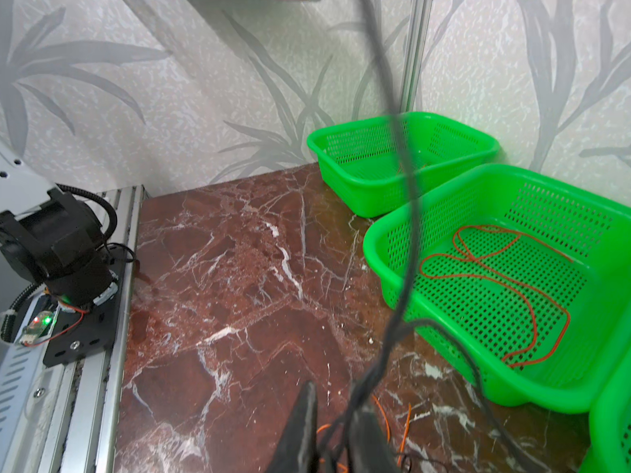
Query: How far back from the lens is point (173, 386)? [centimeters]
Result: Depth: 32.4 centimeters.
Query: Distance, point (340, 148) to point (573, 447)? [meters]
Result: It comes to 0.603 meters.
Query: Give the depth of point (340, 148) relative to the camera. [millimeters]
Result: Looks like 669 millimeters.
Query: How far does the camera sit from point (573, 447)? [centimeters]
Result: About 25.9 centimeters from the camera.
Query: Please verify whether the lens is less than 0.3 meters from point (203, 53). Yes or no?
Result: No
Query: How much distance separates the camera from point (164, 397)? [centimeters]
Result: Roughly 31.5 centimeters.
